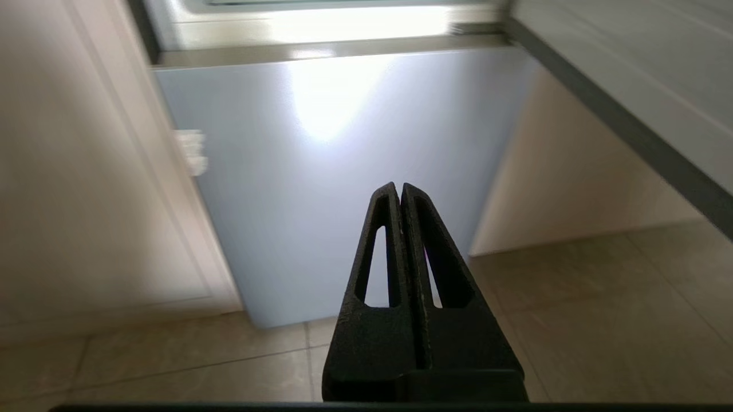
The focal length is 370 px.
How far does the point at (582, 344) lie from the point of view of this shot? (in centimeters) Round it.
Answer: around 105 centimeters
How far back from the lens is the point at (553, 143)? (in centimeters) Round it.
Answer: around 86 centimeters
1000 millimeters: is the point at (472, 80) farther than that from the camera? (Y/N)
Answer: N
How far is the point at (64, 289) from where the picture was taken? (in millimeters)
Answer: around 923 millimeters
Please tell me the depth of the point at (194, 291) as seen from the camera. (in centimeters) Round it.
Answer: around 100 centimeters
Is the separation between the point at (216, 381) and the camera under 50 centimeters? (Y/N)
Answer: N
